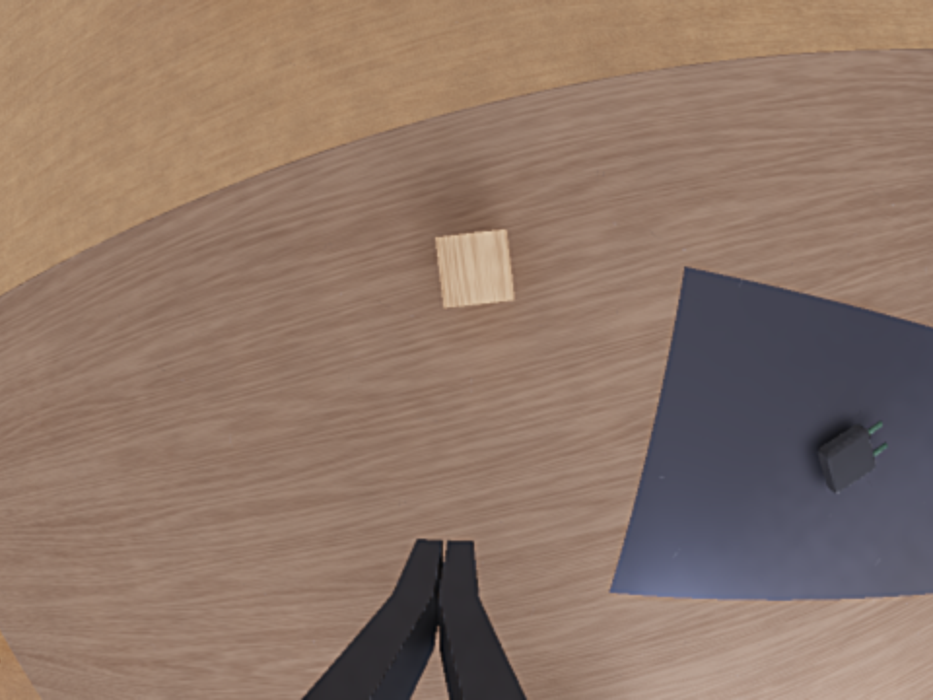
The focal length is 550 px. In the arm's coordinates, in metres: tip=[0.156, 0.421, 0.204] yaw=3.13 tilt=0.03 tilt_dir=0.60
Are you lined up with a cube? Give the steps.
Cube: pixel (475, 269)
Going straight down, the gripper lands at: (480, 389)
Gap right in the image ≈ -0.003 m
Gap up in the image ≈ 0.074 m
Image right, in the arm's axes = (cos(yaw), sin(yaw)) = (cos(3.13), sin(3.13)) = (-1.000, 0.012)
Image up, in the arm's axes = (-sin(yaw), cos(yaw)) = (-0.012, -1.000)
Move = gap right × image right + gap up × image up = -0.003 × (-1.000, 0.012) + 0.074 × (-0.012, -1.000) = (0.002, -0.074) m
New position = tip + move = (0.156, 0.421) + (0.002, -0.074) = (0.158, 0.347) m
Length of the move = √(0.002² + (-0.074)²) = 0.074 m
Lined up (within 0.02 m)? 0.074 ≥ 0.02, so no
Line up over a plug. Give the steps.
Plug: pixel (848, 457)
Going straight down, the gripper lands at: (480, 389)
Gap right in the image ≈ 0.257 m
Gap up in the image ≈ -0.040 m
Image right, in the arm's axes = (cos(yaw), sin(yaw)) = (cos(3.13), sin(3.13)) = (-1.000, 0.012)
Image up, in the arm's axes = (-sin(yaw), cos(yaw)) = (-0.012, -1.000)
Move = gap right × image right + gap up × image up = 0.257 × (-1.000, 0.012) + (-0.040) × (-0.012, -1.000) = (-0.257, 0.043) m
New position = tip + move = (0.156, 0.421) + (-0.257, 0.043) = (-0.101, 0.464) m
Length of the move = √((-0.257)² + 0.043²) = 0.261 m
Lined up before moving (within 0.02 m)? 0.261 ≥ 0.02, so no
